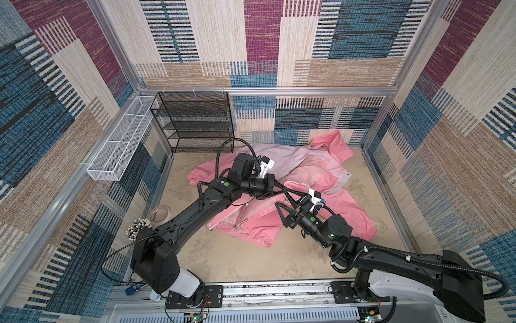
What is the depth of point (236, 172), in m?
0.610
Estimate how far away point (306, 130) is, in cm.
118.0
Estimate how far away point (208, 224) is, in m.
0.880
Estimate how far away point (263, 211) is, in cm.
79.8
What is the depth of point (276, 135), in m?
1.198
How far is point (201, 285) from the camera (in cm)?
66.5
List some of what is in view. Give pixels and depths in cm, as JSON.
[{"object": "white wire mesh basket", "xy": [110, 162], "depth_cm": 71.4}, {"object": "black wire shelf rack", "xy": [191, 121], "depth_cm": 111.9}]
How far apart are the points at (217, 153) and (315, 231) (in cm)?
40.7
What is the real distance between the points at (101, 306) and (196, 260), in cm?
34.2
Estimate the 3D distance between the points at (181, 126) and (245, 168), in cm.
69.8
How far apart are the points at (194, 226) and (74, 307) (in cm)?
50.9
